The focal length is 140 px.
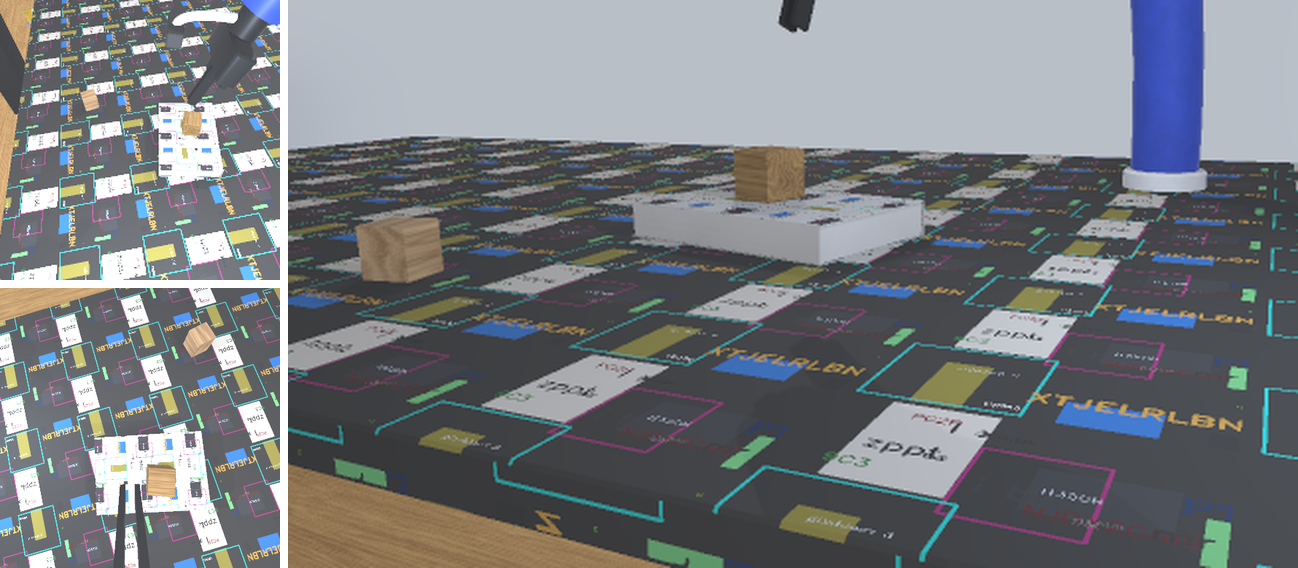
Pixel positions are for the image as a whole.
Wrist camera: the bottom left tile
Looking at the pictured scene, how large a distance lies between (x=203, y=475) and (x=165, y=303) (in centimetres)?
41.8

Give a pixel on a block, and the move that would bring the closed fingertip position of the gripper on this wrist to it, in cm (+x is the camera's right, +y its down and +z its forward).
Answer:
(160, 480), offset (4.2, 2.7, 10.1)

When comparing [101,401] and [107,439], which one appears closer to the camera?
[107,439]

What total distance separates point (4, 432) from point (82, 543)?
0.996 feet

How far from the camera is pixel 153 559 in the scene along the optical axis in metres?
0.284

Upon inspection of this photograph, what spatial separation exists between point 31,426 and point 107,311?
0.342 meters

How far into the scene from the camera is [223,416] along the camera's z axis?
0.327 meters

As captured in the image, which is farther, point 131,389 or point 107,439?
point 131,389

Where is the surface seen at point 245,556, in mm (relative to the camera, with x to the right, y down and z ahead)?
(205, 253, 293)

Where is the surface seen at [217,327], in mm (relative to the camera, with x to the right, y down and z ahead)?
(186, -245, 354)

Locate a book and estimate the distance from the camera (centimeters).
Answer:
(132,470), 27.4 centimeters

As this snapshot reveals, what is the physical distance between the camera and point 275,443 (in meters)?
0.323

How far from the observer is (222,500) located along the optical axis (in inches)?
11.97

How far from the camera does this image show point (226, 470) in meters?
0.312

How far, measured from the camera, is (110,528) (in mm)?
288

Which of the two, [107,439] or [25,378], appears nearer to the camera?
[107,439]

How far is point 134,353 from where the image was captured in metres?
0.338

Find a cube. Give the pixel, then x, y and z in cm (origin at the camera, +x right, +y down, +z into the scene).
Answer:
(199, 339), at (12.2, -18.7, 30.3)

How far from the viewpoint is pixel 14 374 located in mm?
321

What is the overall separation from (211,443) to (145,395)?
0.180 metres
